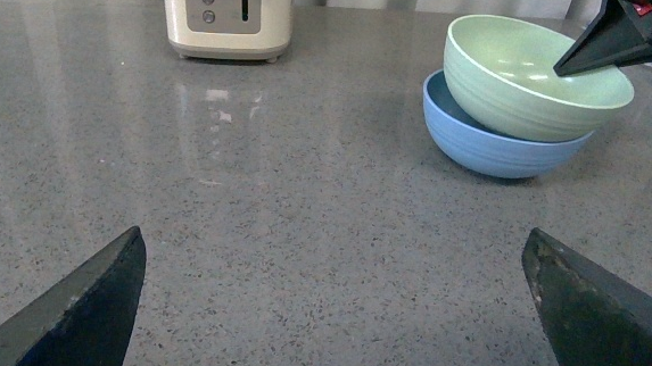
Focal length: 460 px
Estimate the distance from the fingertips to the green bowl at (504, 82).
Around 26.0 cm, I'd say.
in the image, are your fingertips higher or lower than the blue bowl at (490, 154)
In the image, the fingertips appear lower than the blue bowl at (490, 154).
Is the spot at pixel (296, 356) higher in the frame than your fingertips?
No.
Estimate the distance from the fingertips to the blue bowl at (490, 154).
Around 28.3 cm, I'd say.
